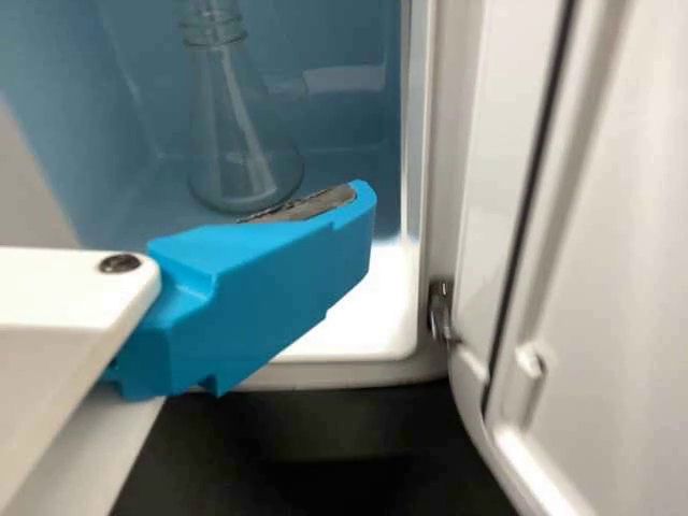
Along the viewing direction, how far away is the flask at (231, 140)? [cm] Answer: 37.2cm
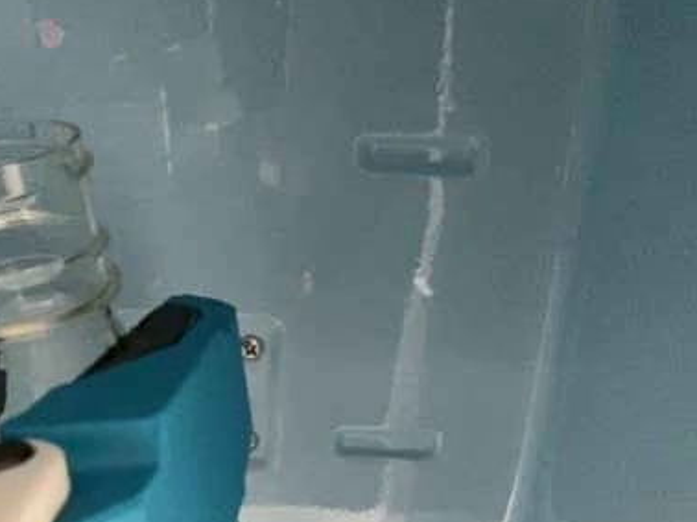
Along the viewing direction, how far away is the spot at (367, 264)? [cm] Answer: 20.0cm
